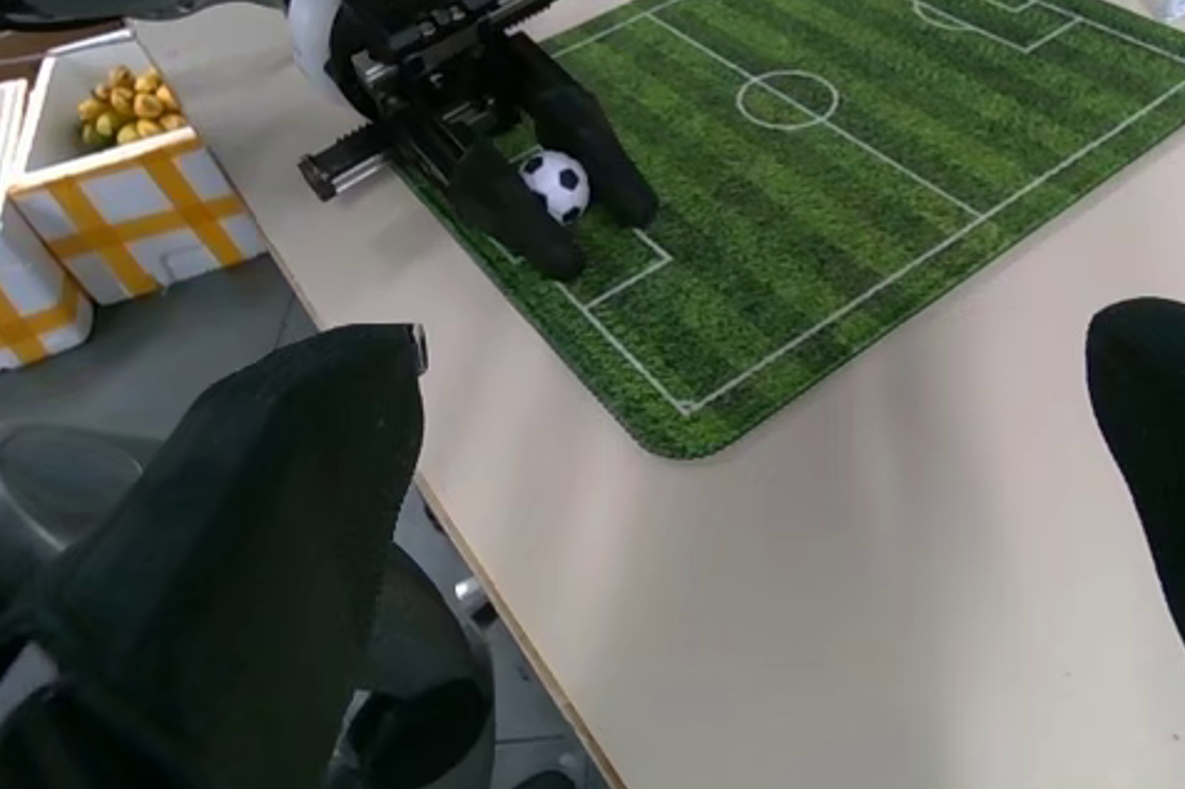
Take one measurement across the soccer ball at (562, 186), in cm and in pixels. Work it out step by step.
True size ≈ 2.1 cm
Opposite edges: (536, 154), (582, 210)
Apparent size = √((582 − 536)² + (210 − 154)²) = 72 px
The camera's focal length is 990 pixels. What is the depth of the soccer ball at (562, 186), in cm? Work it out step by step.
Depth = focal length × true size ÷ apparent size = 990 × 2.1 ÷ 72 = 28.9 cm
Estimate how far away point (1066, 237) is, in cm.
27.4
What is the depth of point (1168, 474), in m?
0.087
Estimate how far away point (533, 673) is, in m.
0.208
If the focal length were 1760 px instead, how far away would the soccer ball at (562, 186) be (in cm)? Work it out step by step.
Depth = focal length × true size ÷ apparent size = 1760 × 2.1 ÷ 72 = 51.3 cm
